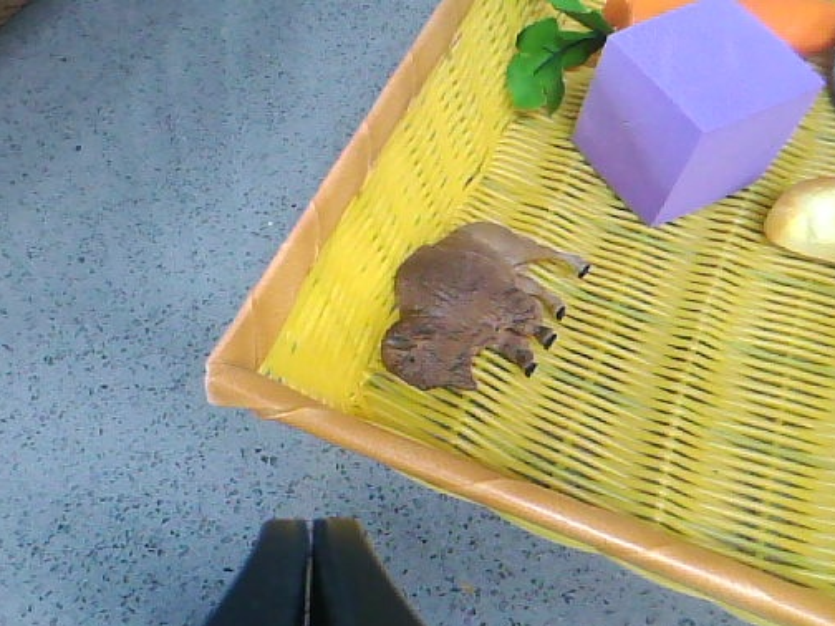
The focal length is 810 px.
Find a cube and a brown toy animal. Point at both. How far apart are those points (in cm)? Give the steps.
Cube: pixel (699, 95), depth ≈ 30.8 cm
Brown toy animal: pixel (468, 293), depth ≈ 29.1 cm
Gap in the image plane ≈ 11.7 cm
Depth gap = 30.8 − 29.1 = 1.7 cm
Total distance = √(gap in the image plane² + depth gap²) = √(11.7² + 1.7²) = 11.8 cm
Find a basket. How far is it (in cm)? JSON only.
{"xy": [670, 443], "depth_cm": 28.8}
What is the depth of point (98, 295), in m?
0.339
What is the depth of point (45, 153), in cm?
38.1
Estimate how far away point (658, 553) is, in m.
0.208
